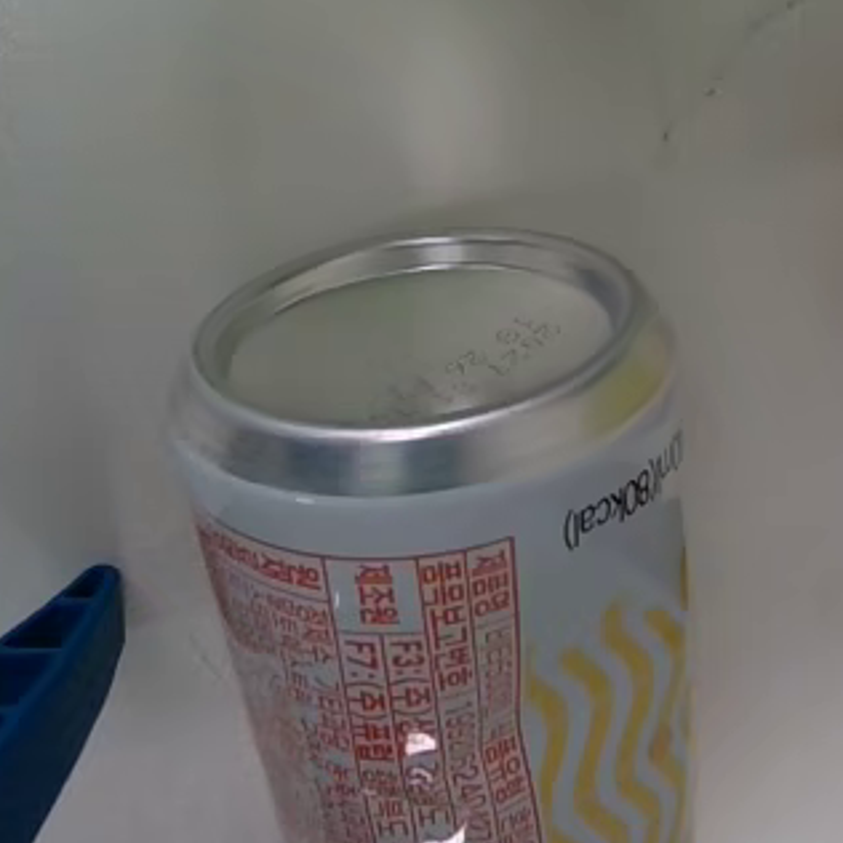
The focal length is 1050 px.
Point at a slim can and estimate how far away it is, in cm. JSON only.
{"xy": [454, 670], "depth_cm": 9.3}
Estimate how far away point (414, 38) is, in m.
0.124
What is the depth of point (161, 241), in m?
0.125
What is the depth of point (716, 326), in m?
0.150
